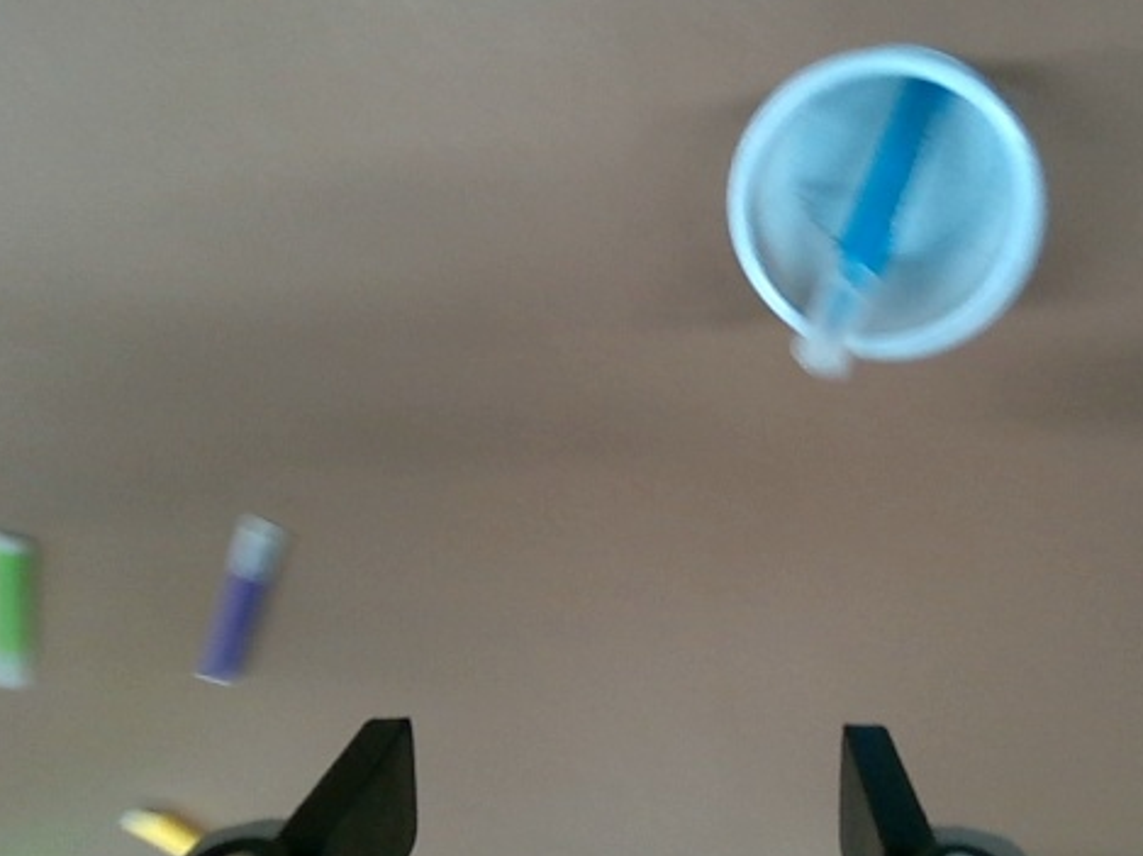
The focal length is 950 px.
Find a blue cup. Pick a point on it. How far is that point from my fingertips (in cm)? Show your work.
Where the fingertips would meet: pixel (636, 764), depth: about 16.4 cm
Blue cup: pixel (766, 247), depth: about 31.1 cm
Ahead = object depth - fingertip depth = 31.1 - 16.4 = 14.7 cm
Right of the fingertips: about 3.3 cm
Down from the fingertips: about -11.7 cm
Straight-line distance = sqrt(ahead^2 + right^2 + down^2) = sqrt(14.7^2 + 3.3^2 + (-11.7)^2) = 19.1 cm
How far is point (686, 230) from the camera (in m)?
0.398
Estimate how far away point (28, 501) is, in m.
0.568
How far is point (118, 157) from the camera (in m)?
0.451
